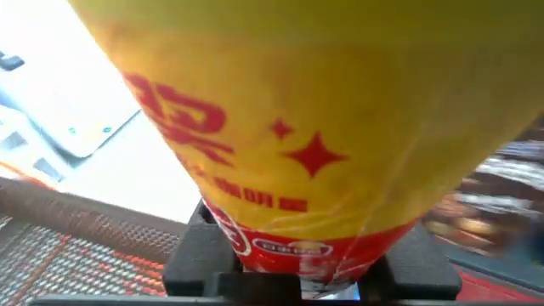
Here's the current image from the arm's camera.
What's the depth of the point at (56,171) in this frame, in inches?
42.8 inches
